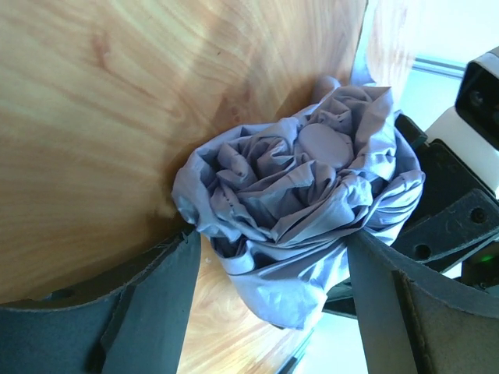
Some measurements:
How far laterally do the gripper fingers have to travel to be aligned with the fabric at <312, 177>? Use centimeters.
Right by 1.4 centimeters.
